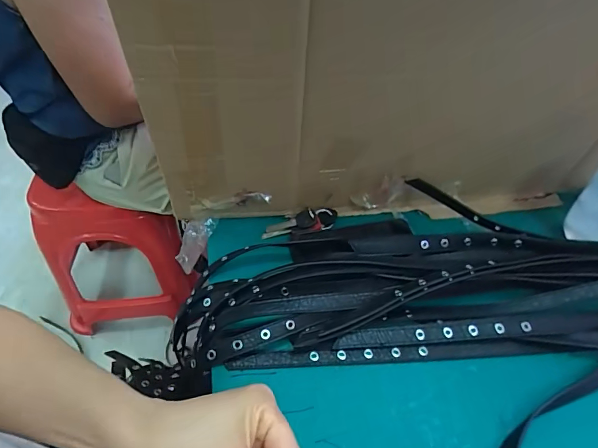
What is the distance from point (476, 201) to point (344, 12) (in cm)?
36.9

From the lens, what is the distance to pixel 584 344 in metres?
0.419

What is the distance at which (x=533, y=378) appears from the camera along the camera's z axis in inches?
15.92

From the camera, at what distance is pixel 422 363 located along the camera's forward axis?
0.404 metres

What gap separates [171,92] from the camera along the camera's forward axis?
1.220 feet

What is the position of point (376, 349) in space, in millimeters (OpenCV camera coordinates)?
(84, 136, 411)

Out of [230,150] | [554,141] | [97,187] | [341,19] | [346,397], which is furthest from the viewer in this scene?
[97,187]

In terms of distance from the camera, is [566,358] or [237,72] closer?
[237,72]

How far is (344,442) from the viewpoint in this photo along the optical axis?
352 millimetres

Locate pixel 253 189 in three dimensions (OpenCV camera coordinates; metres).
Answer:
(-0.059, -0.044, 0.490)

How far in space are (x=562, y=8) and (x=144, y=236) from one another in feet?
2.818

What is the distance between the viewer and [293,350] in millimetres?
407

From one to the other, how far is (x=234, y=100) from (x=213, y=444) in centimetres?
30.3

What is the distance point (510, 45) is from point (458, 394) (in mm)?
361

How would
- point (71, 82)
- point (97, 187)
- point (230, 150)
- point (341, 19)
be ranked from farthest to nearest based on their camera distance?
1. point (97, 187)
2. point (71, 82)
3. point (230, 150)
4. point (341, 19)

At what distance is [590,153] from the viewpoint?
1.751 feet

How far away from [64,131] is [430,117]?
2.103 ft

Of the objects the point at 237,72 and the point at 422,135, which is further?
the point at 422,135

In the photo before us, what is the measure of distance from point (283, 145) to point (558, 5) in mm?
302

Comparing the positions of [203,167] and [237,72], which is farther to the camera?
[203,167]

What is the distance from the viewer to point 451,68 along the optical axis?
394 mm

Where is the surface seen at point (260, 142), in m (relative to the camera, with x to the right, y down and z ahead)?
(-0.044, -0.093, 0.433)

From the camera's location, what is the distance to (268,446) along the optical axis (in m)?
0.239
